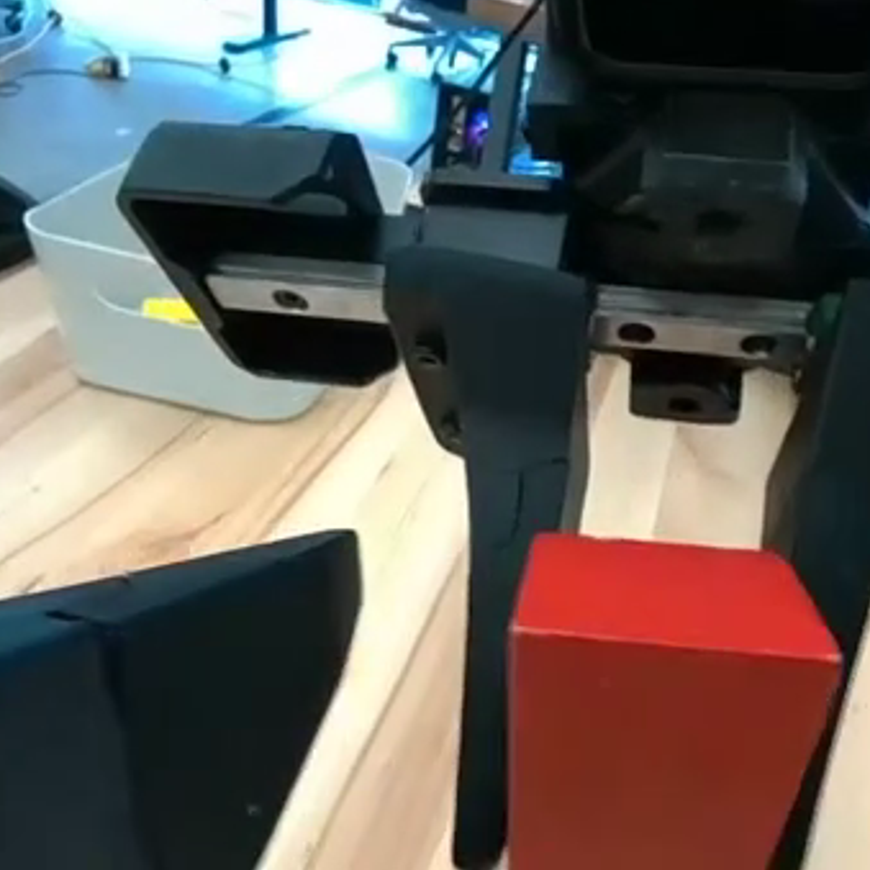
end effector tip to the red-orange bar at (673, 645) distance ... 0.03 metres
